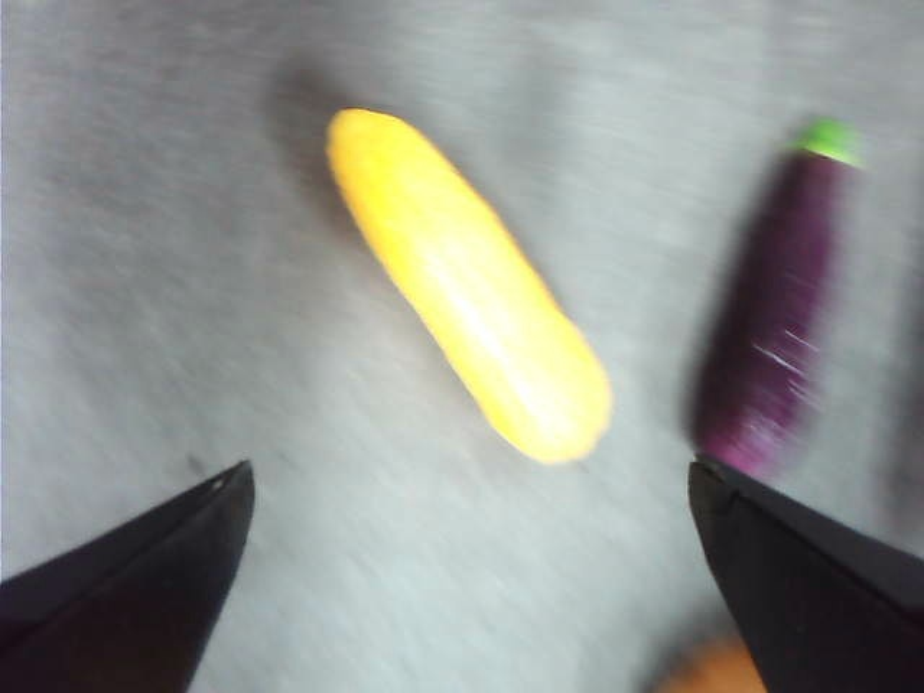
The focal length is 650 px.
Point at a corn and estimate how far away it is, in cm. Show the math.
Pixel: (465, 285)
Edge pixels: (418, 314), (517, 246)
Size in the image = sqrt((517 - 418)^2 + (314 - 246)^2) = 120 px
True size ≈ 4.1 cm
Depth = focal length * true size / size in the image = 650 * 4.1 / 120 = 22.2 cm
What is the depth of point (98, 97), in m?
0.197
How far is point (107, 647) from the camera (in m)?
0.087
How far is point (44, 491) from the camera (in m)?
0.200
